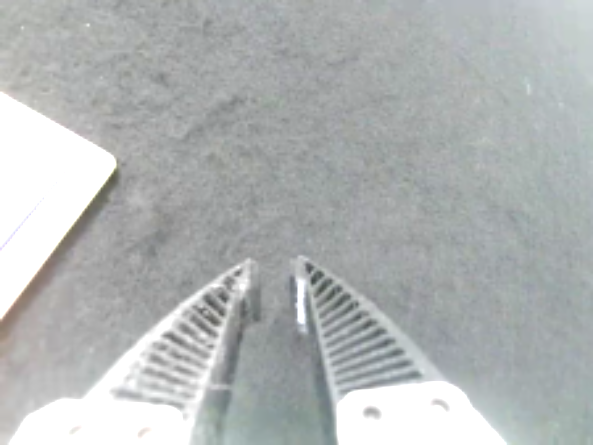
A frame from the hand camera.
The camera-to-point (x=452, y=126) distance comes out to 0.24 m.
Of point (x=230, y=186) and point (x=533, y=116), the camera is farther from point (x=533, y=116).
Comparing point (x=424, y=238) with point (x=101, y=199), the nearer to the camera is point (x=101, y=199).
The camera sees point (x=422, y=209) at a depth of 0.21 m.
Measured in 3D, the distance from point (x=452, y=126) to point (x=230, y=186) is 0.14 m.
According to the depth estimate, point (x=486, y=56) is 0.27 m from the camera.
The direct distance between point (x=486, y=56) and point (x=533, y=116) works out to 0.05 m.
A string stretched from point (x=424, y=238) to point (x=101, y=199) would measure 0.15 m.
